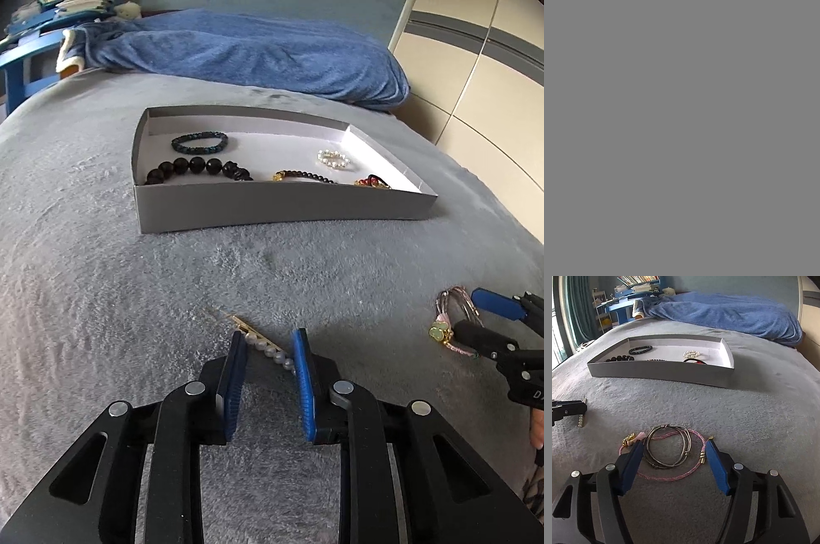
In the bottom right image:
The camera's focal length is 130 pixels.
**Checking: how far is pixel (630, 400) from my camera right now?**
17.3cm

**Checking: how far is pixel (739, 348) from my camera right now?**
37.2cm

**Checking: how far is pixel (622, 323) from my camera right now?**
143.8cm

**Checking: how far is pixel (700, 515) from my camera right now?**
7.8cm

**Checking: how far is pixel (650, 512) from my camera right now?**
7.7cm

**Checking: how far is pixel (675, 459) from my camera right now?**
11.7cm

